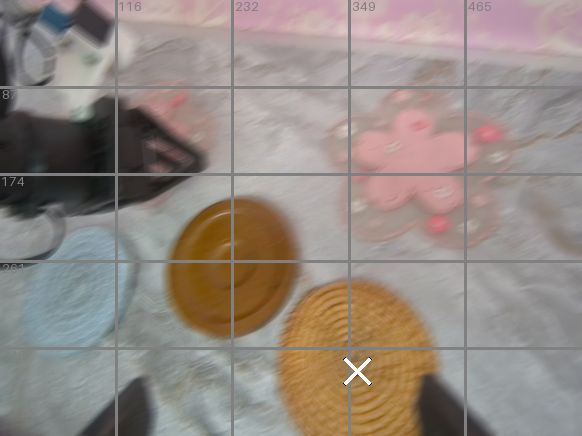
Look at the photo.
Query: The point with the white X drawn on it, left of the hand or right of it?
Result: Right.
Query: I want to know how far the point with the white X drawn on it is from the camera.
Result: 232 mm.
